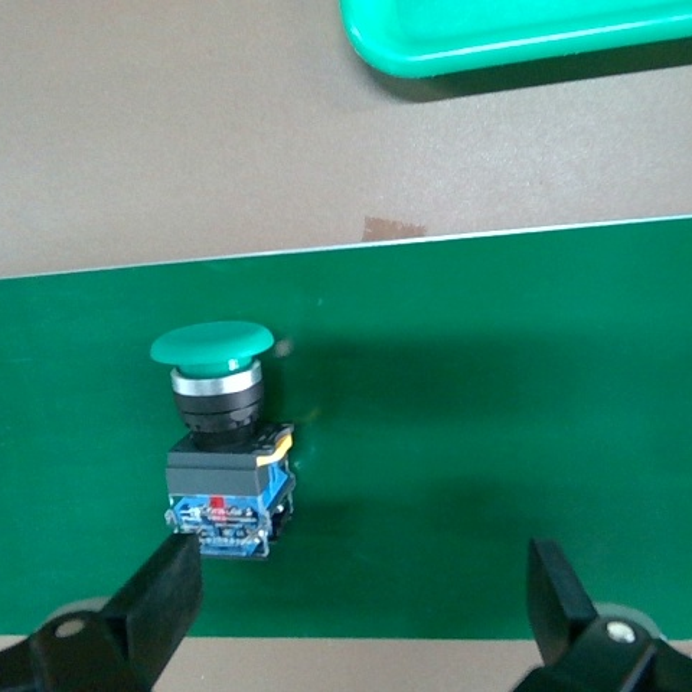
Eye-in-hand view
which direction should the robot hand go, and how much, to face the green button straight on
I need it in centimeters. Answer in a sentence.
The planar move that aligns the end effector with the green button is 5.2 centimeters to the left and 5.7 centimeters up.
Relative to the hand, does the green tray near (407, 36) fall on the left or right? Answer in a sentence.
Relative to my fingers, the green tray near (407, 36) is on my right.
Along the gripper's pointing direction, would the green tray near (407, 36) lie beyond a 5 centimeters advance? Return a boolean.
True
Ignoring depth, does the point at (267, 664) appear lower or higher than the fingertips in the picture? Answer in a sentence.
The point at (267, 664) is lower in the picture.
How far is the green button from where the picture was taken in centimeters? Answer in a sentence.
The green button lies at roughly 17.9 centimeters from the camera.
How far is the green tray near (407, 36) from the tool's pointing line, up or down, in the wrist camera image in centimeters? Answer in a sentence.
According to the wrist camera, the green tray near (407, 36) sits relative to the claw's center line at 18.4 centimeters up.
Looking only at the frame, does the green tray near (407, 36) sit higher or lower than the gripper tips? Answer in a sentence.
The green tray near (407, 36) is higher in the frame.
